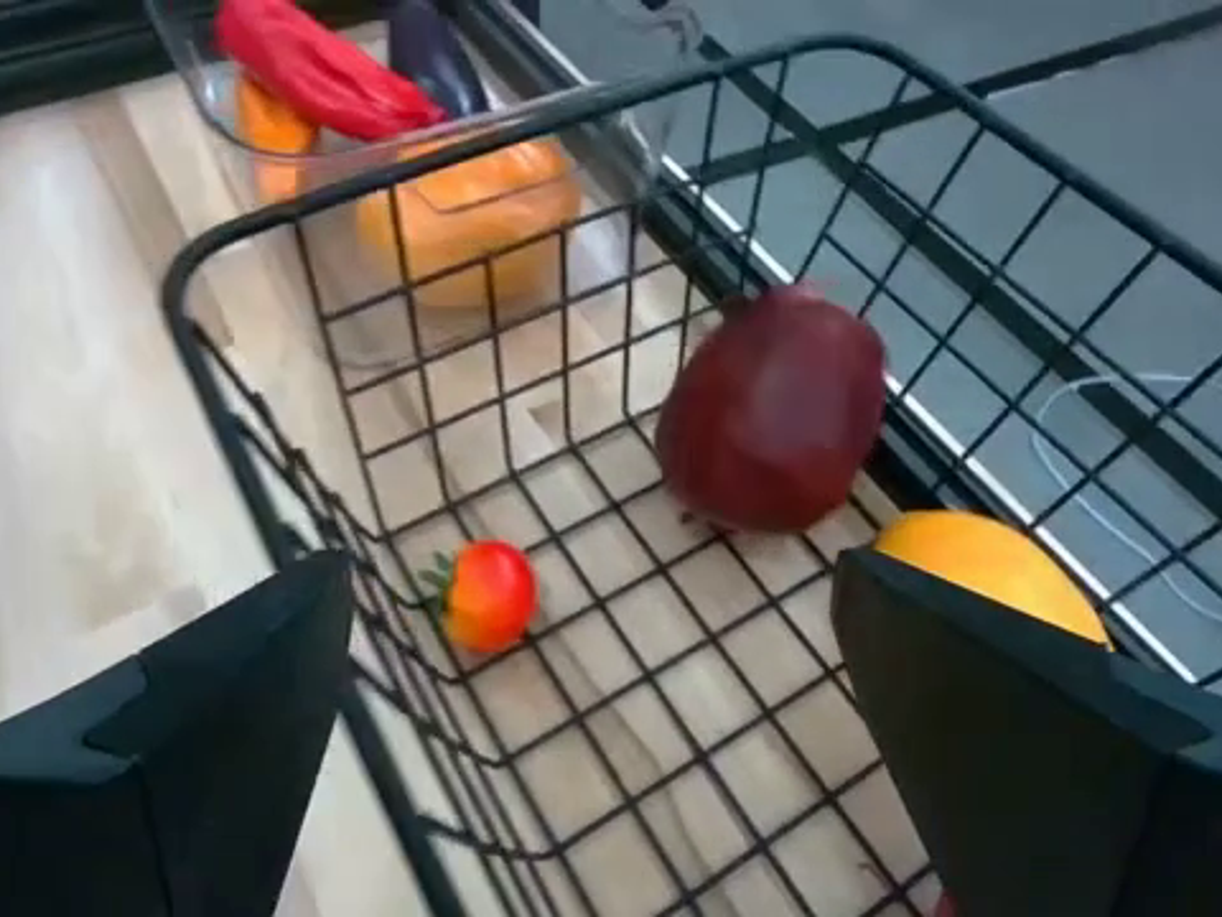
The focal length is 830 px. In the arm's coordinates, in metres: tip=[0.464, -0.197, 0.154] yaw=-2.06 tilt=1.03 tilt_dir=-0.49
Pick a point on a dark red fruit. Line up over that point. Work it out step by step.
Dark red fruit: at (775, 406)
Spot straight below the gripper: (562, 860)
Gap right in the image: about 0.063 m
Gap up in the image: about 0.114 m
Image right, in the arm's axes = (cos(yaw), sin(yaw)) = (cos(-2.06), sin(-2.06)) = (-0.470, -0.883)
Image up, in the arm's axes = (-sin(yaw), cos(yaw)) = (0.883, -0.470)
Move = gap right * image right + gap up * image up = 0.063 * (-0.470, -0.883) + 0.114 * (0.883, -0.470) = (0.071, -0.109) m
Target = tip + move = (0.464, -0.197) + (0.071, -0.109) = (0.535, -0.306) m
Length of the move = sqrt(0.071^2 + (-0.109)^2) = 0.130 m
Lined up already (within 0.02 m)? 0.130 >= 0.02, so no
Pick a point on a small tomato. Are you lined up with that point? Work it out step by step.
Small tomato: at (487, 592)
Spot straight below the gripper: (562, 860)
Gap right in the image: about -0.023 m
Gap up in the image: about 0.065 m
Image right, in the arm's axes = (cos(yaw), sin(yaw)) = (cos(-2.06), sin(-2.06)) = (-0.470, -0.883)
Image up, in the arm's axes = (-sin(yaw), cos(yaw)) = (0.883, -0.470)
Move = gap right * image right + gap up * image up = -0.023 * (-0.470, -0.883) + 0.065 * (0.883, -0.470) = (0.068, -0.010) m
Target = tip + move = (0.464, -0.197) + (0.068, -0.010) = (0.532, -0.207) m
Length of the move = sqrt(0.068^2 + (-0.010)^2) = 0.069 m
Lined up (within 0.02 m)? 0.069 >= 0.02, so no
